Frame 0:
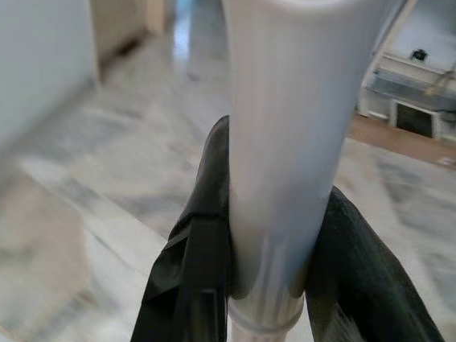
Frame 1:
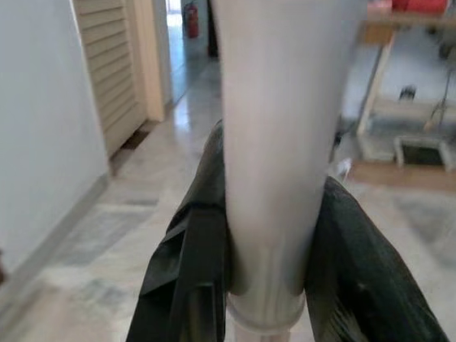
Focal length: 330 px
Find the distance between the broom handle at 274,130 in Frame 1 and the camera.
5.7 cm.
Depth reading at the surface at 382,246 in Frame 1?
6.2 cm.
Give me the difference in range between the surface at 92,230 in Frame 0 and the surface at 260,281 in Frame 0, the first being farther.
84.4 cm.
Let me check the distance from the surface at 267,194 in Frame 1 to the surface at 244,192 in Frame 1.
0.5 cm.
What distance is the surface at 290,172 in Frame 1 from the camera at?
6.1 cm.
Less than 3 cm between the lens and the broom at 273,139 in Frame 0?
No.
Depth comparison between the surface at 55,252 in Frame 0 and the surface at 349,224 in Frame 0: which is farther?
The surface at 55,252 in Frame 0.
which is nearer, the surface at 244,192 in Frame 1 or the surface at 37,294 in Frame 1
The surface at 244,192 in Frame 1.
